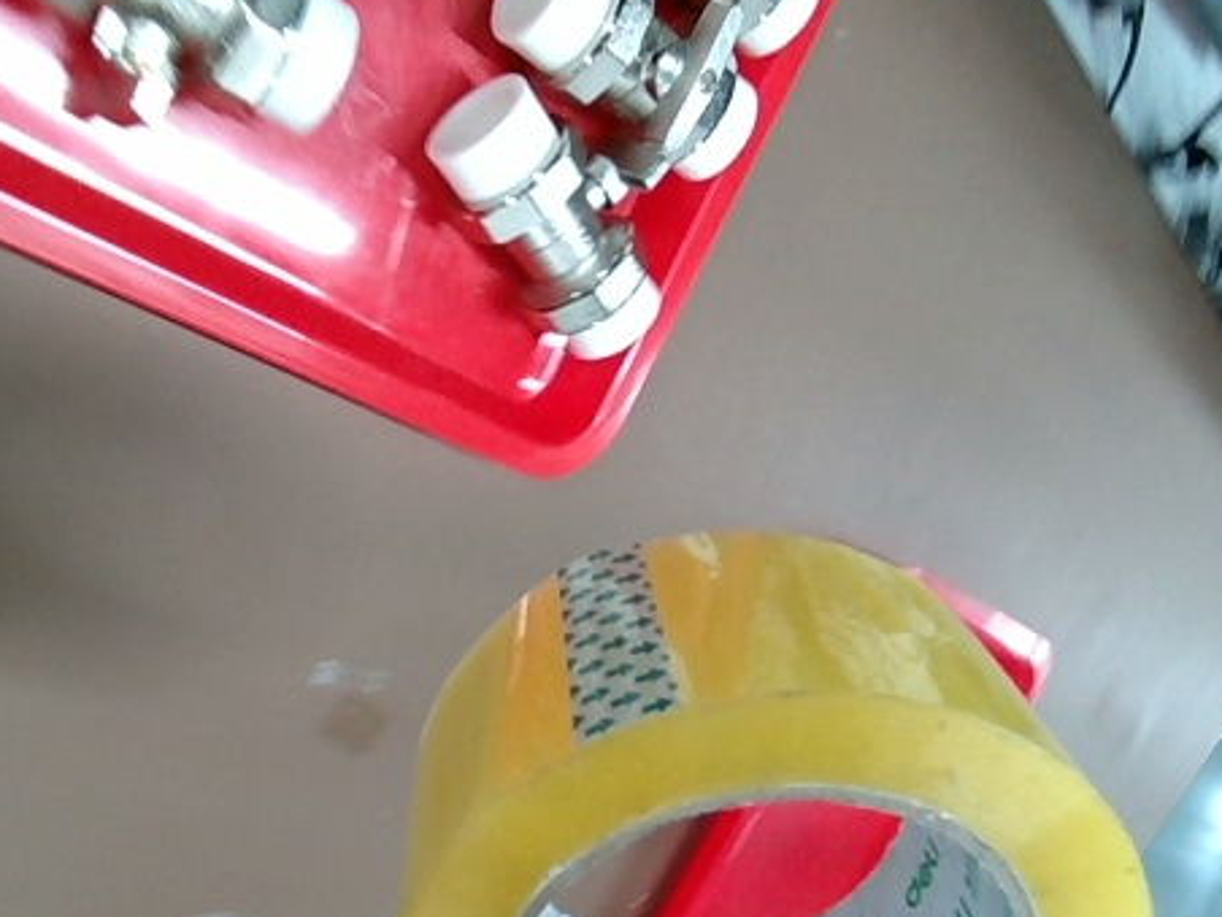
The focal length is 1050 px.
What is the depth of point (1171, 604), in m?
0.882
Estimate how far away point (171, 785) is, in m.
0.424
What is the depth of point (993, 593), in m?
0.711
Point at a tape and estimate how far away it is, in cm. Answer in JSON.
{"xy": [688, 677], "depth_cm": 13.2}
